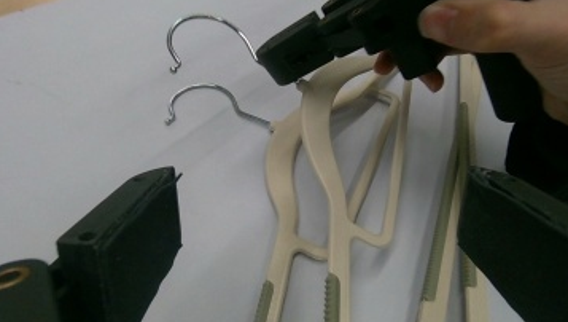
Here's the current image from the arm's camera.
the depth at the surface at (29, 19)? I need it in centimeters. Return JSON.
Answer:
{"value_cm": 30.7}
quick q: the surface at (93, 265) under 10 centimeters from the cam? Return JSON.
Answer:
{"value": true}
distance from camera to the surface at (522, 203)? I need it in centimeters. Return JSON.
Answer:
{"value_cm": 7.5}
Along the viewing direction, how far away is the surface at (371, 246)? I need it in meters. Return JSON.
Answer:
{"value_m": 0.193}
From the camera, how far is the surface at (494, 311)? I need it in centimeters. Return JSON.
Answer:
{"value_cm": 17.4}
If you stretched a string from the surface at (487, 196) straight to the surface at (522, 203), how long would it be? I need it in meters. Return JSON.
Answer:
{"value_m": 0.010}
